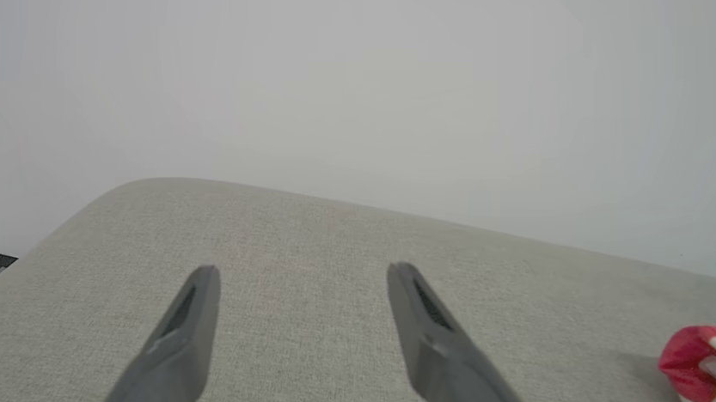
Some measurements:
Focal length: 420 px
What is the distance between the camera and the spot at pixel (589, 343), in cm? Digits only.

31.9

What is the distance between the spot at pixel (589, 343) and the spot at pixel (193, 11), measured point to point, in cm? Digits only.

56.1

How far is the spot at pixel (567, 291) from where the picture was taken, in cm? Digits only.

37.2

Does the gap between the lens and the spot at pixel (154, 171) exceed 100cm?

no

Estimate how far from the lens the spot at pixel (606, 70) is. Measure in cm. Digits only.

58.8

